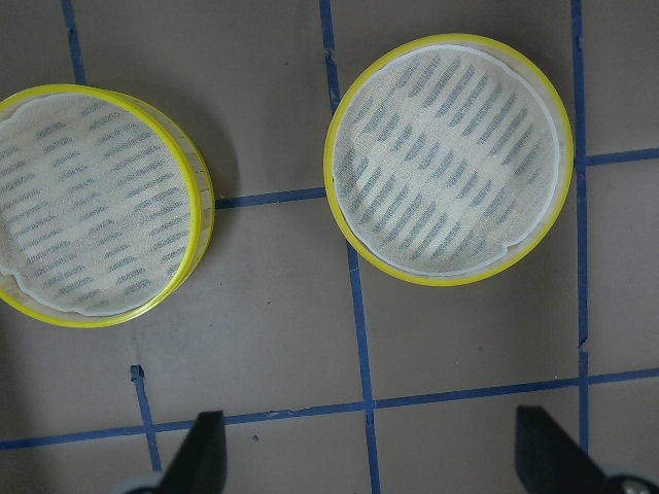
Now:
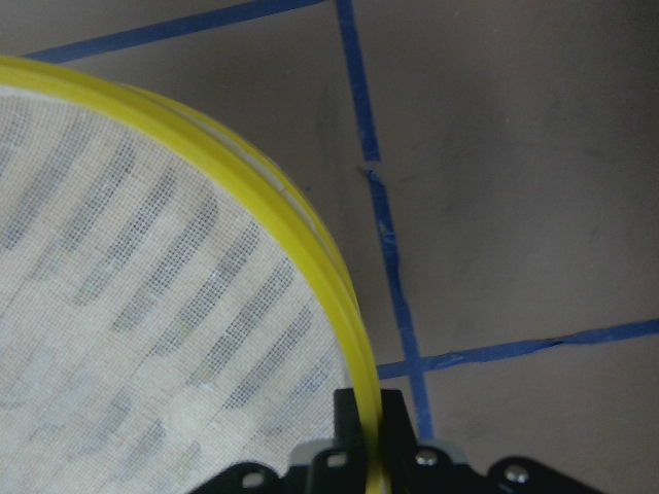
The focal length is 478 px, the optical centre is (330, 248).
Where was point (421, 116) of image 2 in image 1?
[362, 22]
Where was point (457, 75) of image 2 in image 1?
out of view
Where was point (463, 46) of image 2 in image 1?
out of view
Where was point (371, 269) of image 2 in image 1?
[323, 121]
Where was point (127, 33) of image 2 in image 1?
out of view
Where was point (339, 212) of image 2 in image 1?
[305, 81]
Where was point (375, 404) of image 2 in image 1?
moved
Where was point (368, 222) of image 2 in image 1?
[323, 90]
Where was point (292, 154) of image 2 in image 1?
[277, 40]
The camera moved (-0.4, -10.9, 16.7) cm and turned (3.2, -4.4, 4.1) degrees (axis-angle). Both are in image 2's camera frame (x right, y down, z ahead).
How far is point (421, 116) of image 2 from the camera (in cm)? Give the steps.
In image 1: (362, 22)
Lens distortion: small
Corrected for the turn = (362, 22) rotated by (-3.2, 4.4, -4.1) degrees = (383, 50)
Shift in y = 50 - 116 = -66 px
Pixels from centre = 50 - 248 = -198 px
Depth = (focal length * move down - pixels from centre * move ahead) / shift = (478 * (-10.9) - (-198) * 16.7) / (-66) = (-5210.2 - (-3306.6)) / (-66) = -1903.6 / (-66) = 28.8 cm
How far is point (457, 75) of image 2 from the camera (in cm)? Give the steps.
In image 1: out of view, so can't triangulate
Estimated depth ~ 28.1 cm
